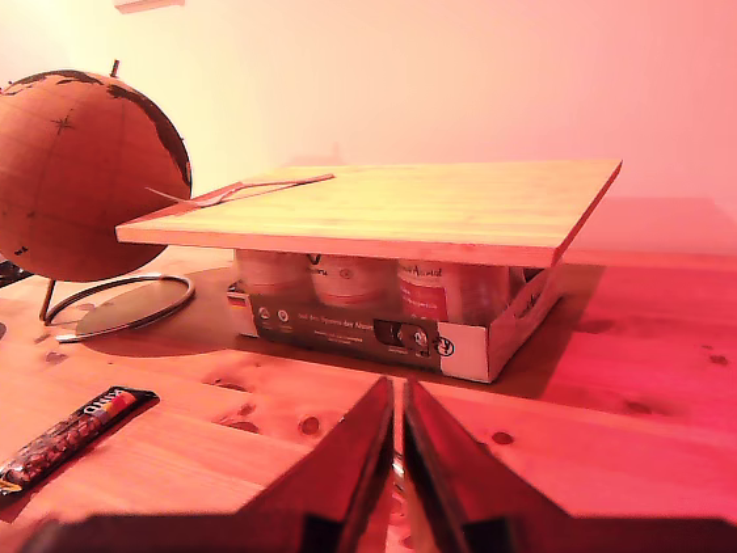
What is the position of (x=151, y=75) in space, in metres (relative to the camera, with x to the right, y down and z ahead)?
(-0.406, -0.379, 1.132)

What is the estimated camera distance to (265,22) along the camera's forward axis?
3.138 feet

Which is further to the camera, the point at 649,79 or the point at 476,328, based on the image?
the point at 649,79

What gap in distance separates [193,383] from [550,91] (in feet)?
1.85

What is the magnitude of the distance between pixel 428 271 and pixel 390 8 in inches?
19.74

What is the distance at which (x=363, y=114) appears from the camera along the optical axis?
36.42 inches

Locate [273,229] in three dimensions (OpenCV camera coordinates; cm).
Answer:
(-8.7, -4.3, 55.0)

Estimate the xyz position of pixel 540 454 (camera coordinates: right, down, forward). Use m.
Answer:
(0.124, 0.128, 0.427)

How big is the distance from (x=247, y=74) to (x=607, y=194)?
616 mm

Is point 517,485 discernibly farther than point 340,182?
No

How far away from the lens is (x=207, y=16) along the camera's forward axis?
1.01 m

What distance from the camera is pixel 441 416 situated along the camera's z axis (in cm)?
11.0

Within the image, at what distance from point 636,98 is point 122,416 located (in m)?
0.67

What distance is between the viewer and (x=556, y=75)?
0.76 meters

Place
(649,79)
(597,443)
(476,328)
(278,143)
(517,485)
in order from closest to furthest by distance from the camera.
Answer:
(517,485)
(597,443)
(476,328)
(649,79)
(278,143)

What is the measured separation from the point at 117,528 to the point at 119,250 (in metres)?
0.72

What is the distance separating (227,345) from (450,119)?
17.71 inches

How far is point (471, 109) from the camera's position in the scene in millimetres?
833

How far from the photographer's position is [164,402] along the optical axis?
0.57 m

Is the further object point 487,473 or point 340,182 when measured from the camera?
point 340,182

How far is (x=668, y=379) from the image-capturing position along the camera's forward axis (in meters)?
0.49

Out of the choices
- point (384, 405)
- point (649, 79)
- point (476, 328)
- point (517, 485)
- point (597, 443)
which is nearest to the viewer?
point (517, 485)

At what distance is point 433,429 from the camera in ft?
0.34
